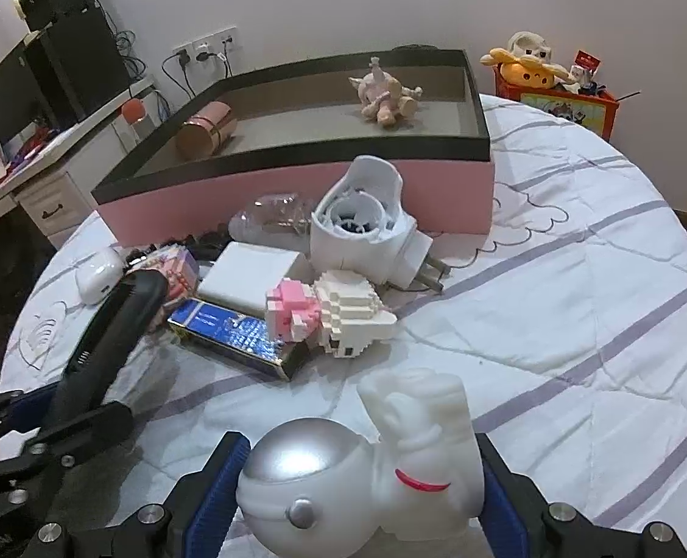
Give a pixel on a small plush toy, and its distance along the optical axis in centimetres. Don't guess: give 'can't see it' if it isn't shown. 385,98, 30.4 cm
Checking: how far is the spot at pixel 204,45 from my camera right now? roughly 101.3 cm
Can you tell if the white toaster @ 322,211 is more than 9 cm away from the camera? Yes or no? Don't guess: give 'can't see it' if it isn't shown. can't see it
